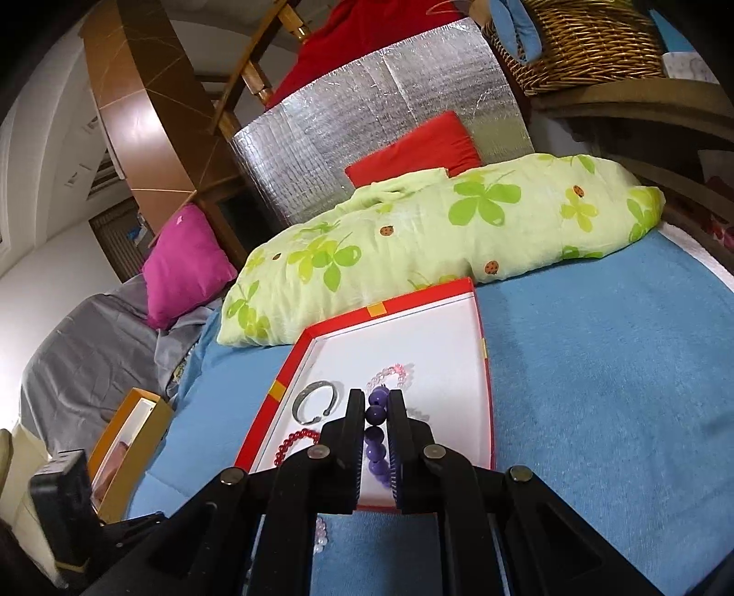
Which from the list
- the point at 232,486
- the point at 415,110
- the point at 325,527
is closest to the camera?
the point at 232,486

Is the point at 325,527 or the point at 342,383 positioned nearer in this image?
the point at 325,527

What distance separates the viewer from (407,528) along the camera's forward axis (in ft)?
0.55

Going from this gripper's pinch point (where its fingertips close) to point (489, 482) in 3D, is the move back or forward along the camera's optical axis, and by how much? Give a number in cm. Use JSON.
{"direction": "back", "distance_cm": 6.0}

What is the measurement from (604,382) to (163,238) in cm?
117.3

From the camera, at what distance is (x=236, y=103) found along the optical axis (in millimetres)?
839

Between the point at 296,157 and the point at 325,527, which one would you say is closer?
the point at 325,527

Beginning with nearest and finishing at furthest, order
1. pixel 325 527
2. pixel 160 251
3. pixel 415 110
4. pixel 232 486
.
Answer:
pixel 232 486
pixel 325 527
pixel 415 110
pixel 160 251

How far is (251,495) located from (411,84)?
3.236 ft

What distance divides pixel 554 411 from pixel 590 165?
14.86 inches

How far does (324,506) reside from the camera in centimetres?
6.8

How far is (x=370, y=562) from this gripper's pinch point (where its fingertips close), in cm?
14.5

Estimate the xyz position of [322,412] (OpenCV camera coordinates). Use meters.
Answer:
(-0.055, 0.100, 0.302)

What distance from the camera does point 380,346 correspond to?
0.35 m

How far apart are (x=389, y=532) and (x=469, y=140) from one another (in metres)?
0.92

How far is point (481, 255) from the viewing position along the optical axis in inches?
12.47

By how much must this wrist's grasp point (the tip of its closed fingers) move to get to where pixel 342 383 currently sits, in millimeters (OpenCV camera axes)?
(-37, 35, 205)

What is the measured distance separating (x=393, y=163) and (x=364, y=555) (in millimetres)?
904

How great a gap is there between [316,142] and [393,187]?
0.41 metres

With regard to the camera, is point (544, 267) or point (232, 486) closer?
point (232, 486)

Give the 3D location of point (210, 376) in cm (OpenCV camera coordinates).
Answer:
(-37.4, 12.3, 57.0)

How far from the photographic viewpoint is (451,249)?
1.069ft

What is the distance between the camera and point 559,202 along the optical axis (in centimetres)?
27.7

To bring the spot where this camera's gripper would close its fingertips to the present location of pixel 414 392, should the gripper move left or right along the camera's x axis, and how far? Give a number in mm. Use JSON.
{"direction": "right", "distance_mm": 40}

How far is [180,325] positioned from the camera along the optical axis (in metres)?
0.74

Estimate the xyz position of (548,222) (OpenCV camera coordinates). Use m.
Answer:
(0.217, -0.125, 0.283)

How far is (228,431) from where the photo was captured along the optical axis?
0.37m
